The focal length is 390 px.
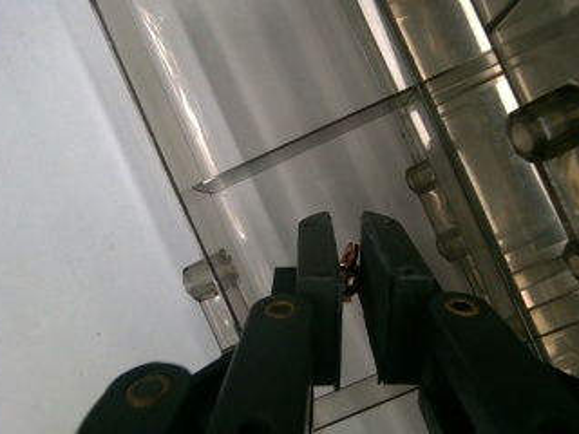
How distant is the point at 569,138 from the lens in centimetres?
6.2

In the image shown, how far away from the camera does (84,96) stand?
0.159m

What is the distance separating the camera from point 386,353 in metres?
0.076

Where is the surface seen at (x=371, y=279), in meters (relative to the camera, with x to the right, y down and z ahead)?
(0.018, 0.014, 0.086)

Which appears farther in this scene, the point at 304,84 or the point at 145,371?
the point at 304,84

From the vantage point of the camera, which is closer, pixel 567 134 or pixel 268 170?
pixel 567 134

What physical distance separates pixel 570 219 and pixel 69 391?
176 mm

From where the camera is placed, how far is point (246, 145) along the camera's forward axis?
15.5 cm

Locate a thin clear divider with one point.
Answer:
(310,150)

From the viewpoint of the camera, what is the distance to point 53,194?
159 millimetres

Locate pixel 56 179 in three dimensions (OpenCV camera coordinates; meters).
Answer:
(-0.091, -0.015, 0.159)

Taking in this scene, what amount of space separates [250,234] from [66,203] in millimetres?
73

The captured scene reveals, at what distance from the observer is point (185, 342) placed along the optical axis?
0.155 m

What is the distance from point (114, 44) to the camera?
0.158 meters

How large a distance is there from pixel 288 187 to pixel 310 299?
0.275 feet

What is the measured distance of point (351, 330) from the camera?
0.151 meters
